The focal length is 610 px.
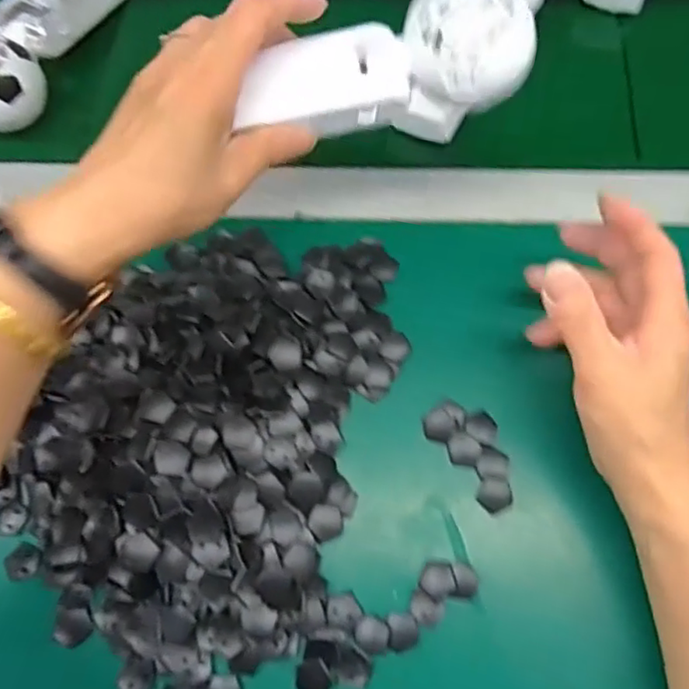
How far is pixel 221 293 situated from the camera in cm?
36.7

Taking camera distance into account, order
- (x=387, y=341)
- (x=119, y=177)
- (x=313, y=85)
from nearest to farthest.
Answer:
1. (x=119, y=177)
2. (x=313, y=85)
3. (x=387, y=341)

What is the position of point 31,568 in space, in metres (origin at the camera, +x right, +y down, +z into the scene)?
(-0.169, 0.120, 0.343)

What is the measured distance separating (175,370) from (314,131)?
153mm

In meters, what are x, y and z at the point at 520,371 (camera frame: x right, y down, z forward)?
(0.113, 0.016, 0.387)

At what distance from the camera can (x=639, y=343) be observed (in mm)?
285

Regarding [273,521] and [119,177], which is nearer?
[119,177]

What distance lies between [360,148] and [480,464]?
10.24 inches

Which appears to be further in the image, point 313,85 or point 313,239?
point 313,239

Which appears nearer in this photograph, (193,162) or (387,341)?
(193,162)

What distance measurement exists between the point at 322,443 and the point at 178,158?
0.17 meters

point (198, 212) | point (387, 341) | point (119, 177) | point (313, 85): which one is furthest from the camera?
point (387, 341)

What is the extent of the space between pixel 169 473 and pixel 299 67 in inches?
8.71

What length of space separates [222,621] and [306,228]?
236mm

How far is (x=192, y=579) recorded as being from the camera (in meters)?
0.32

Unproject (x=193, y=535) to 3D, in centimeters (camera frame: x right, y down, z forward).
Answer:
(-7.6, 9.7, 32.0)

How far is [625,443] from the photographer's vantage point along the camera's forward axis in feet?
0.91

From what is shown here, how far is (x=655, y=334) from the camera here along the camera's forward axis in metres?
0.28

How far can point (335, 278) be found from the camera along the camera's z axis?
38.2 cm

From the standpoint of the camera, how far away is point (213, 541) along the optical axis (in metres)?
0.32

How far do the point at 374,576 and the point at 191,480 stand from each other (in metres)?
0.11

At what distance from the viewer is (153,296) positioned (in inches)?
14.65

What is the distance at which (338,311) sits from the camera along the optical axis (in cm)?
37.8
